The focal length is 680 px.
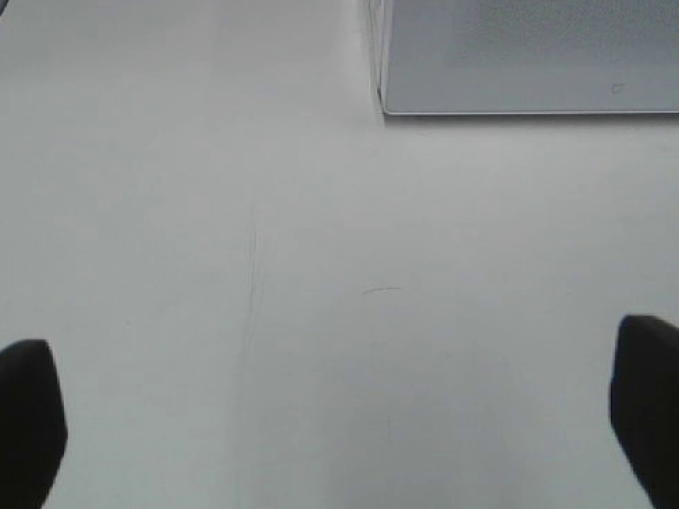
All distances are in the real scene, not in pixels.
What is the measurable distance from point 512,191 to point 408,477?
0.227 m

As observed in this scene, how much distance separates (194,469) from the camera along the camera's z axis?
1.216 ft

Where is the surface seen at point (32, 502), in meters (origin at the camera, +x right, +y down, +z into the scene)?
(-0.048, 0.039, 0.113)

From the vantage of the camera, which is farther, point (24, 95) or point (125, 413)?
point (24, 95)

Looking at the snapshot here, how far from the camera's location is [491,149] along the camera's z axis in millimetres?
526

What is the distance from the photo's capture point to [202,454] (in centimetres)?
37.5

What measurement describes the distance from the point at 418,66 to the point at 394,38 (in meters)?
0.027

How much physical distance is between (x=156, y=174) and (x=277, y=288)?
14.2cm

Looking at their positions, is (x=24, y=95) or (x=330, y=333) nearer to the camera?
(x=330, y=333)

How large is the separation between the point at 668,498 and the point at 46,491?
0.326ft

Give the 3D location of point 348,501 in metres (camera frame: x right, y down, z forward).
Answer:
(0.005, 0.125, 0.360)

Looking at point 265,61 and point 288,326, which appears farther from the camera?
point 265,61

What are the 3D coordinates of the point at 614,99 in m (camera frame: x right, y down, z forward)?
(0.213, -0.120, 0.528)

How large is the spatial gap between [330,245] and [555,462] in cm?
19.1

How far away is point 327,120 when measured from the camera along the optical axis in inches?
21.62

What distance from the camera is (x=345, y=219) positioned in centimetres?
48.2

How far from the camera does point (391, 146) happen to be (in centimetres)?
52.9

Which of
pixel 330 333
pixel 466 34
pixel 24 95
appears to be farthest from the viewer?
pixel 24 95

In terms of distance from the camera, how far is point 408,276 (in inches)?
17.73

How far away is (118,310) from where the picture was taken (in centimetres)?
43.3

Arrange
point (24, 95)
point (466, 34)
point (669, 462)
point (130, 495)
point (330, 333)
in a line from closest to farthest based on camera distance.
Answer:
point (669, 462) < point (130, 495) < point (330, 333) < point (466, 34) < point (24, 95)

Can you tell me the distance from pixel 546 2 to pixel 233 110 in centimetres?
25.4

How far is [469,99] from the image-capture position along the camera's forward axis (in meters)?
0.519
